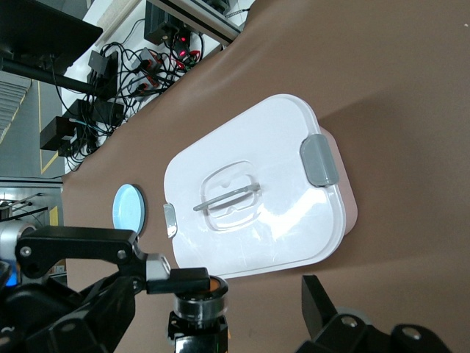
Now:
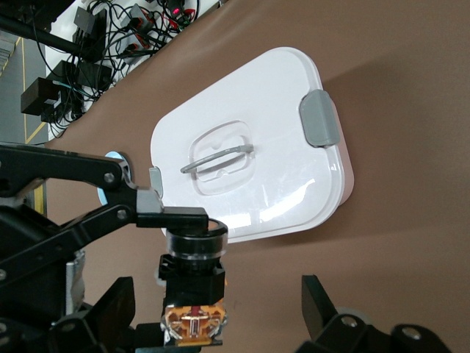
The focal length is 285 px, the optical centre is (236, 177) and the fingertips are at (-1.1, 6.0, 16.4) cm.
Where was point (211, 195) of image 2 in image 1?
[223, 231]
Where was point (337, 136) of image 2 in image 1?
[336, 176]
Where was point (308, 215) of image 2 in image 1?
[314, 250]
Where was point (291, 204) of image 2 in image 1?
[297, 240]
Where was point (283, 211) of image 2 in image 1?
[290, 246]
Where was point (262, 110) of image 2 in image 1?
[266, 152]
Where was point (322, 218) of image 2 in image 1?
[328, 252]
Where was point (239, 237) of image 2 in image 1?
[251, 271]
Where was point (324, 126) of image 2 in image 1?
[323, 167]
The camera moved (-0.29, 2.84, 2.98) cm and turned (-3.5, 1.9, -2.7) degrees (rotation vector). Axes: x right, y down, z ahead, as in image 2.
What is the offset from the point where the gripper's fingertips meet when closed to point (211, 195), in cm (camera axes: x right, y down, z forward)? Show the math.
Same point in image 1: (223, 231)
Lens distortion: small
Without the rotation = (223, 231) rotated by (3.5, -1.9, 2.7) degrees = (212, 212)
Parallax in y = 212 - 195 = 17 px
Pixels from centre = 212 - 177 = 35 px
Depth = (focal length × move down - pixels from centre × move ahead) / parallax = (285 × 2.84 - 35 × 2.98) / 17 = (809.4 - 104.3) / 17 = 705.1 / 17 = 41.5 cm
Right of the camera = (x - centre x) × depth / focal length = (211 - 236) × 41.5 / 285 = -3.6 cm
Down from the camera = (y - centre y) × depth / focal length = (195 - 177) × 41.5 / 285 = 2.6 cm
From the fingertips = (right, down, depth) - fingertips = (-3.6, 2.6, 41.5) - (-1.1, 6.0, 16.4) = (-2.5, -3.4, 25.1) cm
Between the fingers? no
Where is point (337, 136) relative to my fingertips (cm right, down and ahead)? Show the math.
Same point in image 1: (336, 176)
Lens distortion: small
Without the rotation = (336, 176) rotated by (3.5, -1.9, 2.7) degrees = (326, 163)
Parallax in y = 163 - 136 = 27 px
Pixels from centre = 163 - 177 = -14 px
Depth = (focal length × move down - pixels from centre × move ahead) / parallax = (285 × 2.84 - (-14) × 2.98) / 27 = (809.4 - (-41.72)) / 27 = 851.12 / 27 = 31.5 cm
Right of the camera = (x - centre x) × depth / focal length = (337 - 236) × 31.5 / 285 = 11.2 cm
Down from the camera = (y - centre y) × depth / focal length = (136 - 177) × 31.5 / 285 = -4.5 cm
From the fingertips = (right, down, depth) - fingertips = (11.2, -4.5, 31.5) - (-1.1, 6.0, 16.4) = (12.3, -10.5, 15.1) cm
Between the fingers? no
